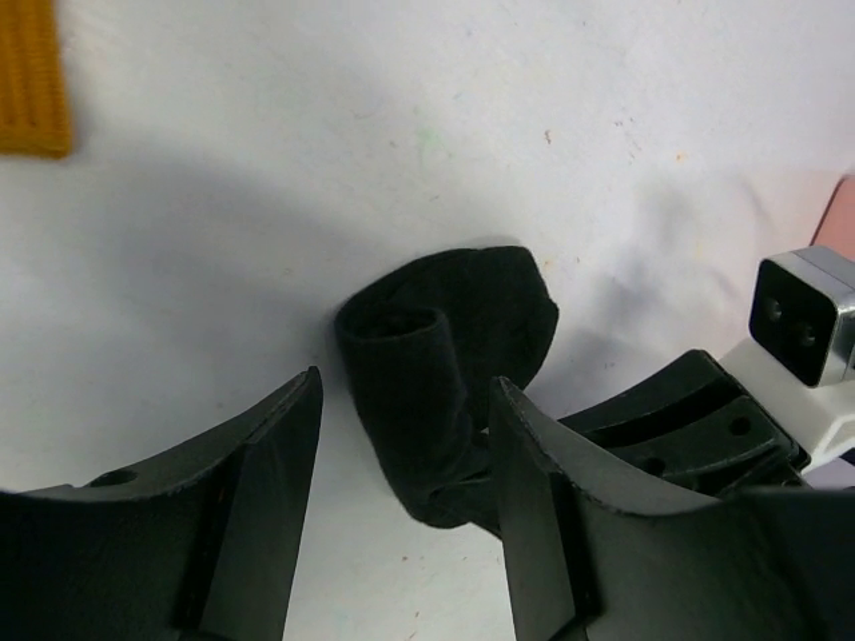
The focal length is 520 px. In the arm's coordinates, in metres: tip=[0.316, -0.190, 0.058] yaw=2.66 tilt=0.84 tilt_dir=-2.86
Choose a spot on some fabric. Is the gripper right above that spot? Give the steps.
Fabric: at (405, 359)
Spot straight below the gripper: (339, 347)
Gap right in the image ~ 0.016 m
Gap up in the image ~ -0.004 m
Image right, in the arm's axes = (cos(yaw), sin(yaw)) = (cos(2.66), sin(2.66)) = (-0.886, 0.463)
Image up, in the arm's axes = (-sin(yaw), cos(yaw)) = (-0.463, -0.886)
Move = gap right * image right + gap up * image up = 0.016 * (-0.886, 0.463) + (-0.004) * (-0.463, -0.886) = (-0.012, 0.011) m
Goal = tip + move = (0.316, -0.190) + (-0.012, 0.011) = (0.304, -0.179) m
Distance to move = sqrt((-0.012)**2 + 0.011**2) = 0.016 m
Lined up (within 0.02 m)? 0.016 < 0.02, so yes
